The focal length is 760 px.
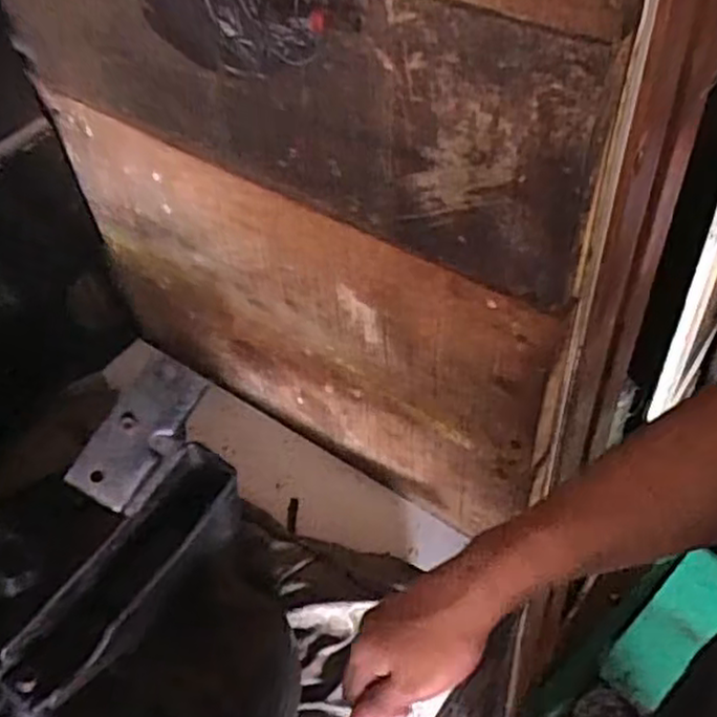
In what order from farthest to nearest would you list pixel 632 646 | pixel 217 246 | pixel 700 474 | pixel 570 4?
1. pixel 632 646
2. pixel 217 246
3. pixel 700 474
4. pixel 570 4

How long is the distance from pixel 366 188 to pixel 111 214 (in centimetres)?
37.3

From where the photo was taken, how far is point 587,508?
424 millimetres

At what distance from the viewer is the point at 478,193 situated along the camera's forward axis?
451mm

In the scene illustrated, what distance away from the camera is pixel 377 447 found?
2.507 feet

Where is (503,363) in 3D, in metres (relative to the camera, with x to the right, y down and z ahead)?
(0.104, 0.003, 0.543)

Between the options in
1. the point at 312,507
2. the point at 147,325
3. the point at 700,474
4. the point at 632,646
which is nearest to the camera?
the point at 700,474

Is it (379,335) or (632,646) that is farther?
(632,646)

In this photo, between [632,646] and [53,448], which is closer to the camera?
[53,448]

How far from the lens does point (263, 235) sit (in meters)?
0.630

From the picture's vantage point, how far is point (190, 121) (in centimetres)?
58.0

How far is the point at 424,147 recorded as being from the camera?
1.473ft

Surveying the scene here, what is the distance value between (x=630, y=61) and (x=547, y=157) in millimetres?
60

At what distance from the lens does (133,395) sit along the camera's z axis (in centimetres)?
51.8

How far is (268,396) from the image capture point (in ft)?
2.778

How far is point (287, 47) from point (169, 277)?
41.8 cm

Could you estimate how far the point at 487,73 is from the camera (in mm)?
389

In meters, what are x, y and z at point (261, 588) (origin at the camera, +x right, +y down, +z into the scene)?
(-0.084, 0.199, 0.655)

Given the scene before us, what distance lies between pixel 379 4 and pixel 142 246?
18.27 inches

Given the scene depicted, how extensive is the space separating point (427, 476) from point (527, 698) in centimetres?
65.5

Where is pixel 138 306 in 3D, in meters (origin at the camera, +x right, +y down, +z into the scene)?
(-0.262, -0.062, 0.904)

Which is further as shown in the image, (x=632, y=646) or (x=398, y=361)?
(x=632, y=646)

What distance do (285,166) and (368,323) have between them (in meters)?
0.141
